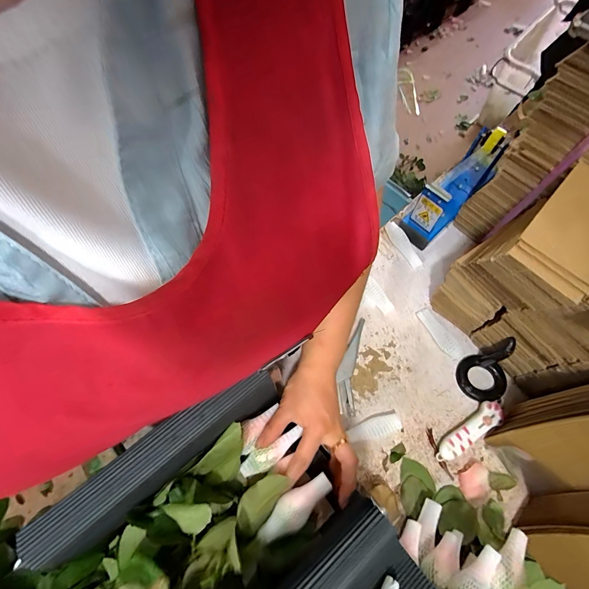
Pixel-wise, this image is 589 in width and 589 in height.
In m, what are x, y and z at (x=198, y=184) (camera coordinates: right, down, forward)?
(-0.041, -0.047, 0.138)

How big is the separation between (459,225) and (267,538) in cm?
55.4

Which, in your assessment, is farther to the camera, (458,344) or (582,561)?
(458,344)

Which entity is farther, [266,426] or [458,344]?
[458,344]

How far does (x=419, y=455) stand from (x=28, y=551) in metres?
0.41

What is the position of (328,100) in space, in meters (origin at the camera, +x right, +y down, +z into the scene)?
(0.017, -0.095, 0.155)

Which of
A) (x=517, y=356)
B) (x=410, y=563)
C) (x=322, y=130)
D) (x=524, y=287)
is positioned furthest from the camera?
(x=517, y=356)

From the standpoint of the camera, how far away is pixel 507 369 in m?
0.45

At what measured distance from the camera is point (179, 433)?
25.7 centimetres

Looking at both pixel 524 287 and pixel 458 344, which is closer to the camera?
pixel 524 287

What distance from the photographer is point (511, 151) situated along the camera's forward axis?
0.41 metres

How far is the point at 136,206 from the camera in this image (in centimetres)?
12.5

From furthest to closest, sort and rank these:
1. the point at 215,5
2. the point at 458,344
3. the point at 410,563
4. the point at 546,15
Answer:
the point at 546,15 > the point at 458,344 > the point at 410,563 > the point at 215,5

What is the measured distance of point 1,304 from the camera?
0.11m

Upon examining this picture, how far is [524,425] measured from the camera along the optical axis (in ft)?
1.27

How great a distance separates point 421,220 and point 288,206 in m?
0.42

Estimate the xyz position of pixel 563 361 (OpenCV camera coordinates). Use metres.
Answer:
(0.323, 0.080, 0.360)

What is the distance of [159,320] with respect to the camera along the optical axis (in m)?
0.13

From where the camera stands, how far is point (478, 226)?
52.8cm

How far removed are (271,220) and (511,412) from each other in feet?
1.53

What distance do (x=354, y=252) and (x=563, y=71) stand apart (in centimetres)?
33.4

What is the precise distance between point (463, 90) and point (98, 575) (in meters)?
2.97

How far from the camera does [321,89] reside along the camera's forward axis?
15.1cm
